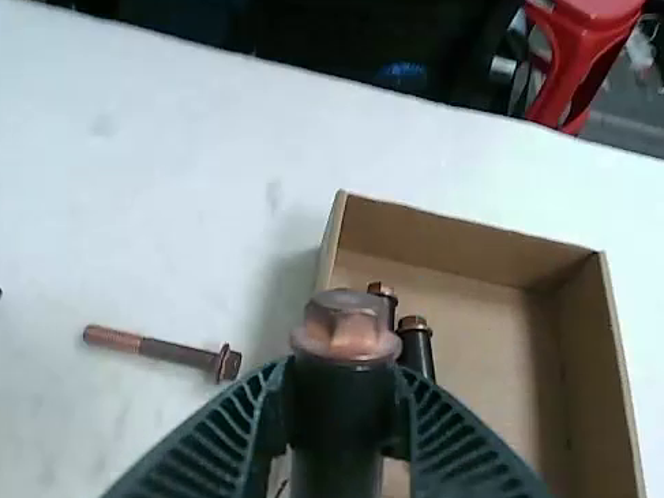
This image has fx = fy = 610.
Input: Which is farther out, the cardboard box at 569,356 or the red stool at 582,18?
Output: The red stool is the farther one.
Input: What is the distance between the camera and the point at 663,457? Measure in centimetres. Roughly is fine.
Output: The point at 663,457 sits about 32cm away.
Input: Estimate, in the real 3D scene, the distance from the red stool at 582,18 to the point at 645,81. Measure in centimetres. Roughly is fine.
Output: Around 89cm.
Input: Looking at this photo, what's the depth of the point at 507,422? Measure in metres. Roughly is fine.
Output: The depth is 0.31m.
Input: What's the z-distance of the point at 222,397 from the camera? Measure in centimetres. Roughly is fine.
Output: I'd say 12cm.
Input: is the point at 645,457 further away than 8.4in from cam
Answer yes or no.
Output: yes
